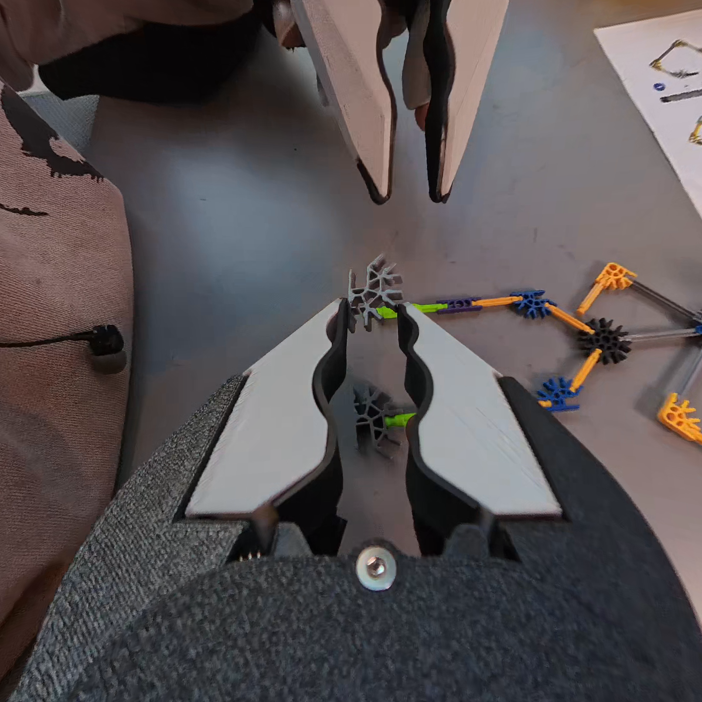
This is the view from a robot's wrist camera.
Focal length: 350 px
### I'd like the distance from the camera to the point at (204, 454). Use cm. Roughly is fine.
8cm

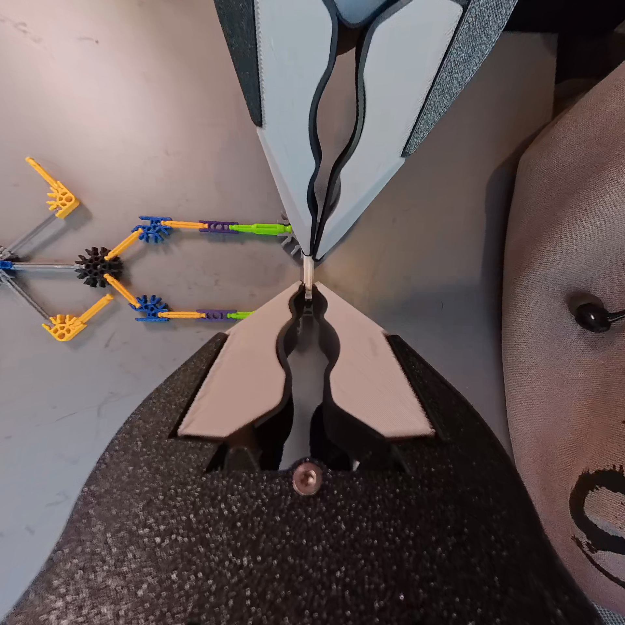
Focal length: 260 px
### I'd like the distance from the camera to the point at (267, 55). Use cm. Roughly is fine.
9cm

